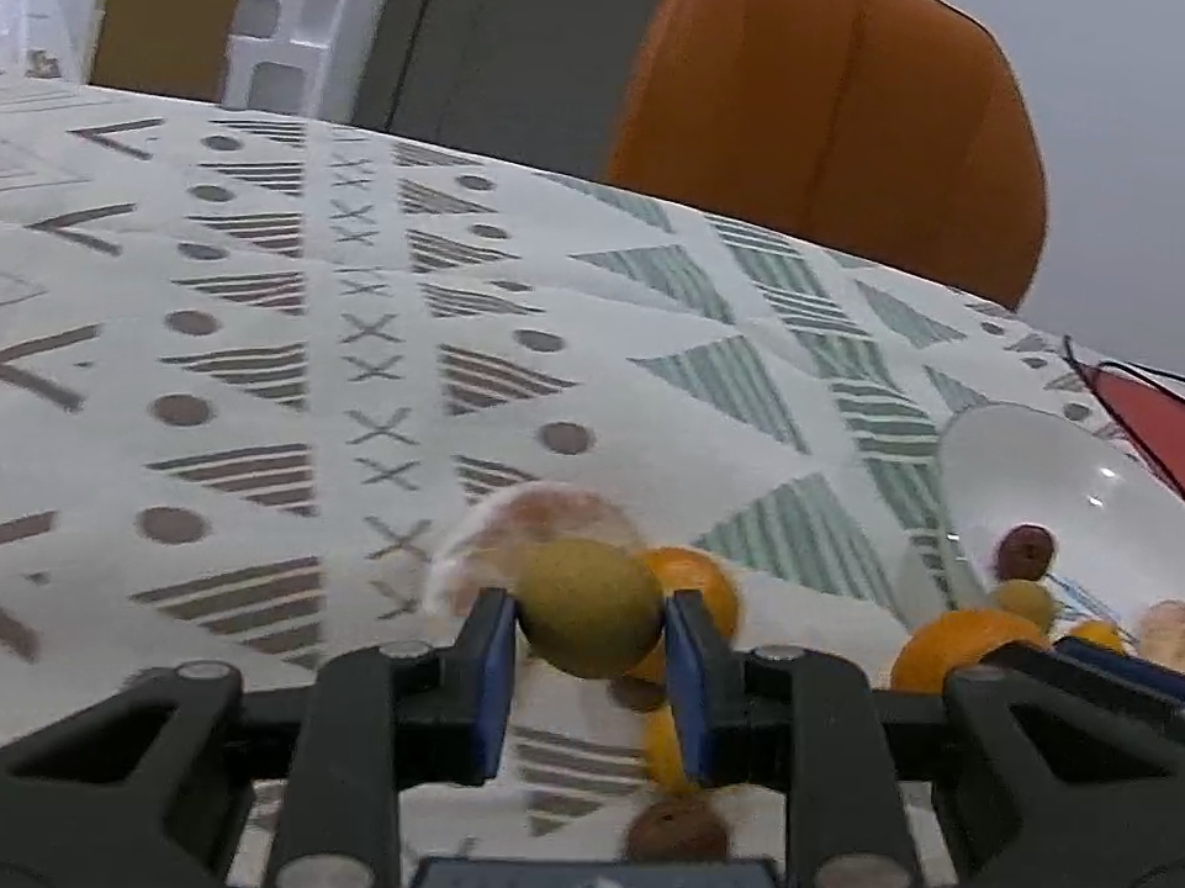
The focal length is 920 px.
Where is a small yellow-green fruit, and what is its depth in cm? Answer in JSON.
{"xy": [588, 603], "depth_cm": 13.7}
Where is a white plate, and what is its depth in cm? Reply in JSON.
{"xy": [1130, 537], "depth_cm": 37.5}
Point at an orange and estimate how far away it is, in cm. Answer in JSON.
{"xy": [691, 564], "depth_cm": 24.1}
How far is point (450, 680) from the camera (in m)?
0.104
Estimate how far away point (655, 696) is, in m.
0.241
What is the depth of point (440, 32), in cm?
154.8
